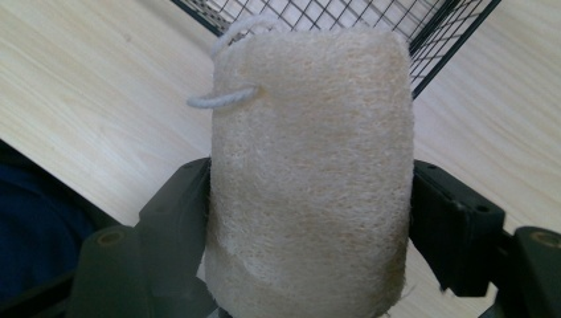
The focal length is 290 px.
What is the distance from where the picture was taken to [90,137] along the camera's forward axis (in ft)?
0.856

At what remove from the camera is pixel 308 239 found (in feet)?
0.236

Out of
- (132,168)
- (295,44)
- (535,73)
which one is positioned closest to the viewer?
(295,44)

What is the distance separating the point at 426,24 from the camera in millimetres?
215

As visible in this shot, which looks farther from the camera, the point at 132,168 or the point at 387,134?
the point at 132,168

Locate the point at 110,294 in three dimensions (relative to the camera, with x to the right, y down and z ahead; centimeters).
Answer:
(-3.0, 2.4, 5.0)

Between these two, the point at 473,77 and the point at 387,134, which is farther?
the point at 473,77

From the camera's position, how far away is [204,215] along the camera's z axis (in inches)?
3.33

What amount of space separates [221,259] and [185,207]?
0.020 meters

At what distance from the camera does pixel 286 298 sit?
7.5 centimetres

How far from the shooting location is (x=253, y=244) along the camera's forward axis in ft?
0.247

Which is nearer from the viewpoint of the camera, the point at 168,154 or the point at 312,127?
the point at 312,127

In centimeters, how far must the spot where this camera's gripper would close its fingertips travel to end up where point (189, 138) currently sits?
16.6

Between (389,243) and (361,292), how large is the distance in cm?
1.5

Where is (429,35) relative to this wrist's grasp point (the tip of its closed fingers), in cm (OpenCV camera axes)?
(10.4, -10.0, 10.3)

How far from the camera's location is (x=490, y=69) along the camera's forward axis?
21.8 centimetres

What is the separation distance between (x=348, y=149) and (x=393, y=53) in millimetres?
24

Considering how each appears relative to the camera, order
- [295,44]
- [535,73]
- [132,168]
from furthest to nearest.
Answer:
[132,168] > [535,73] > [295,44]

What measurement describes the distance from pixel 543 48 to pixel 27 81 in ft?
1.389

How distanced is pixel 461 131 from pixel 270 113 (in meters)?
0.219

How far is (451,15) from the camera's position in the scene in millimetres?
210

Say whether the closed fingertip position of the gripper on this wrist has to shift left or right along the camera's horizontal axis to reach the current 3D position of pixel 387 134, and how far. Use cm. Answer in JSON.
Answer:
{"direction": "right", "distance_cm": 1.7}

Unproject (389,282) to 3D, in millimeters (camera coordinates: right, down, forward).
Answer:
(30, 33, 77)

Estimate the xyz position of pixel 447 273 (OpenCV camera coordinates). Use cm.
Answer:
(4.3, 3.0, 7.4)

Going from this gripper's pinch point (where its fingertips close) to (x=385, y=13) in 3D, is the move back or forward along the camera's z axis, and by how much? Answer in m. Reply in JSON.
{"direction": "forward", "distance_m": 0.103}

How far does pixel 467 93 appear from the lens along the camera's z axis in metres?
0.223

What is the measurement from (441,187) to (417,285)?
231 millimetres
